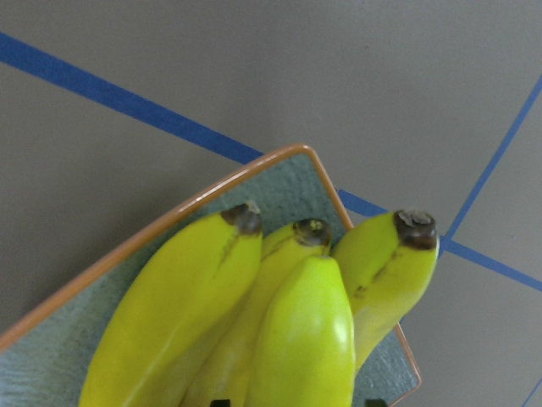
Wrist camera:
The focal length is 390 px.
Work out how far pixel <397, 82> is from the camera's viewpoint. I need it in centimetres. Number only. 23.8
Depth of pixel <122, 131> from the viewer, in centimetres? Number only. 17.8
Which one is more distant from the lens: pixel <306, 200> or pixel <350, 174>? pixel <350, 174>
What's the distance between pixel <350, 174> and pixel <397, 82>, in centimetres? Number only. 6.2
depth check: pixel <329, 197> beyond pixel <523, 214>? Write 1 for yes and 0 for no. 0
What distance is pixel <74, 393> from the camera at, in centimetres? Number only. 16.7
